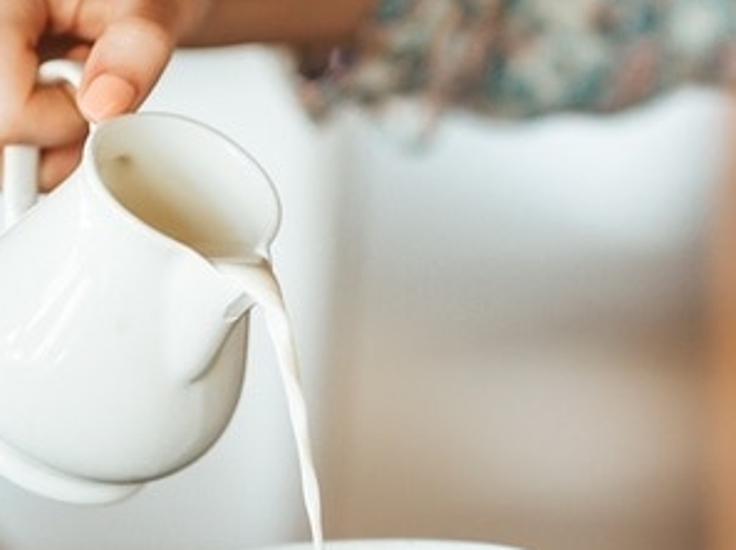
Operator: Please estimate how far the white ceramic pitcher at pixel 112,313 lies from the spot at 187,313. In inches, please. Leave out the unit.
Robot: 0.7
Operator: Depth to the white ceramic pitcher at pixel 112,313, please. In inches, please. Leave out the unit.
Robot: 31.1
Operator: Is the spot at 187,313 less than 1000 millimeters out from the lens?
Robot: yes
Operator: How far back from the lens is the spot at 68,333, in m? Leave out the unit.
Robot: 0.795
